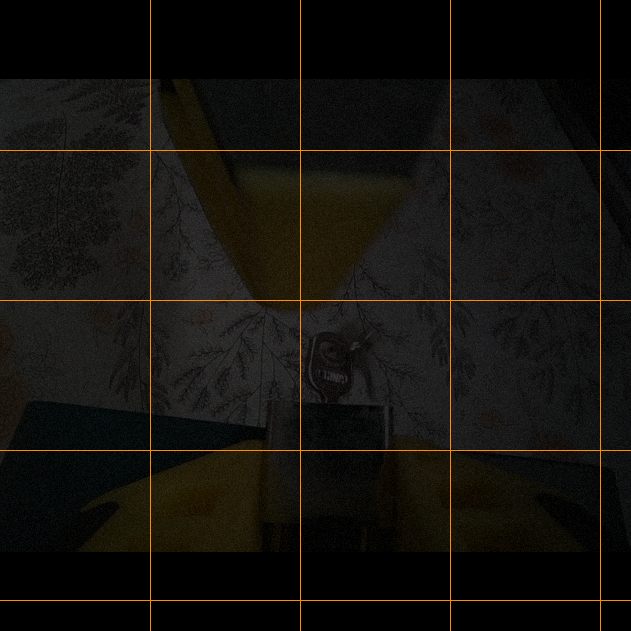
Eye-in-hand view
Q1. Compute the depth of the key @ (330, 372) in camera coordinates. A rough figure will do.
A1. 98mm.

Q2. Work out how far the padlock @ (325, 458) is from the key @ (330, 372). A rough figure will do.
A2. 22mm.

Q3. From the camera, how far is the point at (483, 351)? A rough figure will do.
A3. 243mm.

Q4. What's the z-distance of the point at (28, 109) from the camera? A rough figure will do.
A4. 308mm.

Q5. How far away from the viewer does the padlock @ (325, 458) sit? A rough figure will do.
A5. 83mm.

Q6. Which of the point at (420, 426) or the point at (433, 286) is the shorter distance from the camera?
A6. The point at (420, 426).

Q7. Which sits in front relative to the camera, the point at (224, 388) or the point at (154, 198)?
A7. The point at (224, 388).

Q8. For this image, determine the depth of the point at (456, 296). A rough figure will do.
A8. 258mm.

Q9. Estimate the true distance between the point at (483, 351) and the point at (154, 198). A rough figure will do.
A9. 252mm.

